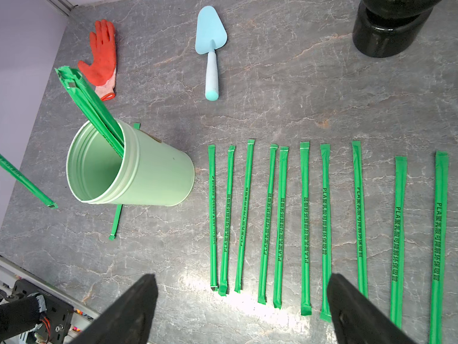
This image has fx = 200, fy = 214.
> Is the mint-green cup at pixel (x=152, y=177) still farther away than 300 mm along the line the tool tip is pointing? Return a boolean.
False
> Do I correct left or right to get aligned with the mint-green cup?
left
